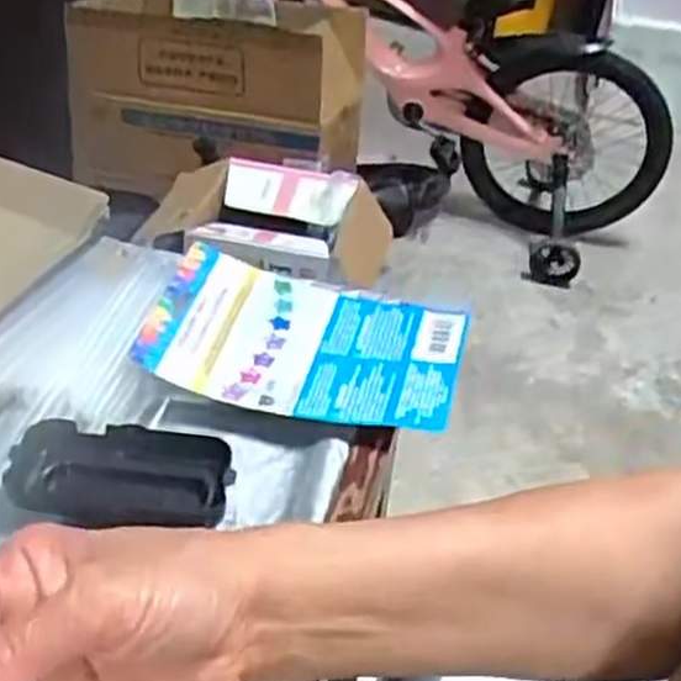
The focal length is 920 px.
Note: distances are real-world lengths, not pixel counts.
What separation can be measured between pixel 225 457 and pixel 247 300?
12.9 cm

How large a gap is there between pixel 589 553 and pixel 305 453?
17.6 centimetres

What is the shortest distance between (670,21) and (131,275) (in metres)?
2.52

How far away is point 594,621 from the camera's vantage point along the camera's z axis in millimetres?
372

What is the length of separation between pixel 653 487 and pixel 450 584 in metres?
0.11

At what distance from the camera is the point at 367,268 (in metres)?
1.80

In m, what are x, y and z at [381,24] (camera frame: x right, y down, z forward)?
(0.101, -0.774, 2.262)

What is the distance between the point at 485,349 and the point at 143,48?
2.738 ft

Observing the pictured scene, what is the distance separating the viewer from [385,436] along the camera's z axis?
19.84 inches

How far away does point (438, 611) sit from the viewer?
360 mm

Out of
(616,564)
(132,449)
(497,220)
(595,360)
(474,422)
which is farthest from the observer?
(497,220)

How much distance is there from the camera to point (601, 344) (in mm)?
1822

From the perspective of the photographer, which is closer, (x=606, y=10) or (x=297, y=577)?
(x=297, y=577)

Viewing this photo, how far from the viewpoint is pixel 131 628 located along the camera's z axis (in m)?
0.30

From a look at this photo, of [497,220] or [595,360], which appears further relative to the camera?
[497,220]

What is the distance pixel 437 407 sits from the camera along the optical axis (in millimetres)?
503

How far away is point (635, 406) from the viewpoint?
67.14 inches

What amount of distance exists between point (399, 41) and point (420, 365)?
6.238 ft

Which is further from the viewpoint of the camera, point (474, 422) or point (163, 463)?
point (474, 422)

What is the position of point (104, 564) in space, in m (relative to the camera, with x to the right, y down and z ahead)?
(-0.082, 0.077, 0.315)

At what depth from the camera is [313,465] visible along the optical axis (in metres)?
0.50

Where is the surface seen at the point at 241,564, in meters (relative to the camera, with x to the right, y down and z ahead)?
(-0.036, 0.081, 0.333)

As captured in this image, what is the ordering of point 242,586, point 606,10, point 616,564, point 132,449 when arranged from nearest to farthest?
point 242,586 < point 616,564 < point 132,449 < point 606,10
